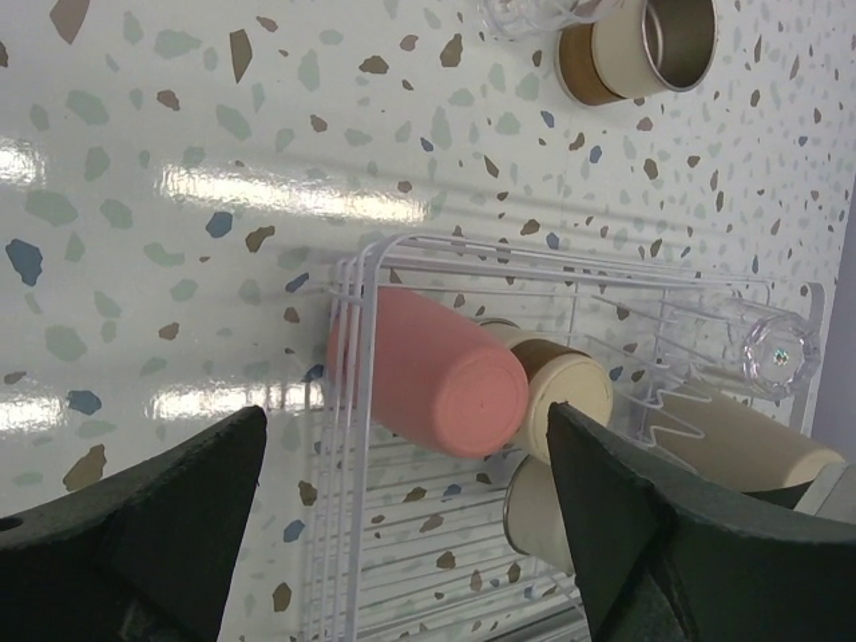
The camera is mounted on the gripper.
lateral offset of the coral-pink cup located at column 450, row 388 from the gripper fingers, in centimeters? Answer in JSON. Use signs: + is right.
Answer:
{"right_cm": 1.4}
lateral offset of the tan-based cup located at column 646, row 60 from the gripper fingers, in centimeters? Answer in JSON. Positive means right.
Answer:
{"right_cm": 14.0}
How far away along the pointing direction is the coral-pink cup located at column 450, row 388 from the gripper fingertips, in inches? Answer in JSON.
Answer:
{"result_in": 1.8}
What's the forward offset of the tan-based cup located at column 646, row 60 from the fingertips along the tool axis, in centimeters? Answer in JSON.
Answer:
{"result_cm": 25.3}
